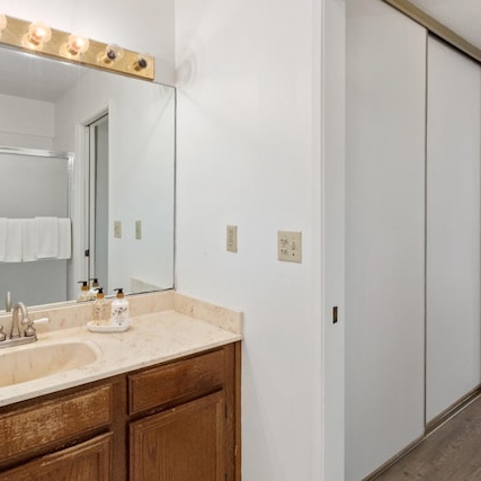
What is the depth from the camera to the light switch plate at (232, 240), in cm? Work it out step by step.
Edges: (231, 225), (231, 252)
Actual span across the line of sight: about 11.8 cm
Apparent span = 252 - 225 = 27 px
Focal length: about 390 px
Distance = focal length * actual span / apparent span = 390 * 11.8 / 27 = 170.4 cm
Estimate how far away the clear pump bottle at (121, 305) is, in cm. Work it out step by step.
Edges: (120, 288), (120, 326)
Actual span across the line of sight: about 16.3 cm
Apparent span = 326 - 288 = 38 px
Distance = focal length * actual span / apparent span = 390 * 16.3 / 38 = 167.3 cm
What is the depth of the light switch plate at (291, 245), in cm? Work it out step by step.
Edges: (289, 231), (289, 262)
Actual span across the line of sight: about 11.4 cm
Apparent span = 262 - 231 = 31 px
Distance = focal length * actual span / apparent span = 390 * 11.4 / 31 = 143.4 cm
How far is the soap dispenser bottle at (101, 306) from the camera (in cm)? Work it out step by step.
Edges: (101, 287), (99, 324)
Actual span across the line of sight: about 16.3 cm
Apparent span = sqrt((101 - 99)^2 + (324 - 287)^2) = 37 px
Distance = focal length * actual span / apparent span = 390 * 16.3 / 37 = 171.8 cm
